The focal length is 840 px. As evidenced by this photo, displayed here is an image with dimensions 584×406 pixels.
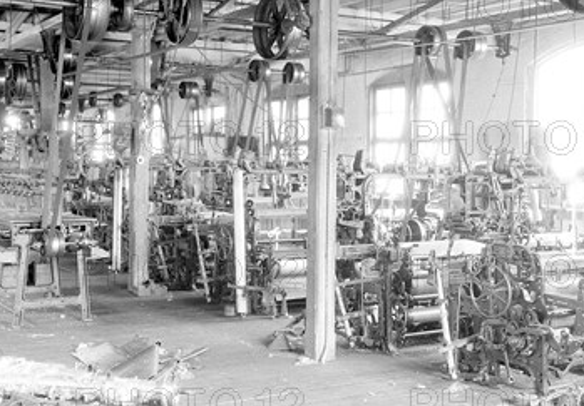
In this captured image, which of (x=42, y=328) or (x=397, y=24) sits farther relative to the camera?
(x=397, y=24)

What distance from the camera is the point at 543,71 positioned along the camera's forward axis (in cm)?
1173

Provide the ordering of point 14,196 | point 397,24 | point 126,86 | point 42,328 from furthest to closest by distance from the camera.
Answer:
point 126,86
point 14,196
point 397,24
point 42,328

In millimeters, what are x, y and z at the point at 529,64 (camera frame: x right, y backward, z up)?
(3259, -11797, 1912)

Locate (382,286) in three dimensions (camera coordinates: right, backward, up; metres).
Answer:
(0.74, -6.95, -0.68)

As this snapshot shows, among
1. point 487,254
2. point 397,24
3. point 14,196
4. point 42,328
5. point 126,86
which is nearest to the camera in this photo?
point 487,254

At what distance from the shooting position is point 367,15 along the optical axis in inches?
389

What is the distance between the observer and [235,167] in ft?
30.6

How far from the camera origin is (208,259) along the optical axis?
32.4ft

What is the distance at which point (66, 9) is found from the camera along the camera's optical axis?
6.28 meters

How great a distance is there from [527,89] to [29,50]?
6709mm

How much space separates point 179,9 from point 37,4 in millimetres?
1162

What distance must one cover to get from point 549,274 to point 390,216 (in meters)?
4.78

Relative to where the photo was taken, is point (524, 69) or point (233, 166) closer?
point (233, 166)

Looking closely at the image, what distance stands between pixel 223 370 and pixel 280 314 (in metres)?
2.29

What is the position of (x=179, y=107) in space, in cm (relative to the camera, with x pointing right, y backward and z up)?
(-264, -1969, 225)

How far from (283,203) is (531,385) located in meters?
4.71

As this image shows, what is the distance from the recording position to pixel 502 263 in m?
5.87

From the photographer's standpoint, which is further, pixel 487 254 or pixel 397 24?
pixel 397 24

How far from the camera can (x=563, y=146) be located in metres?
11.4

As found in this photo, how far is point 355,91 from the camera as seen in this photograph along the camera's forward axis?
15.1 meters

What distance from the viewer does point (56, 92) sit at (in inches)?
258

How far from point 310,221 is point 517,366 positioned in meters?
1.85
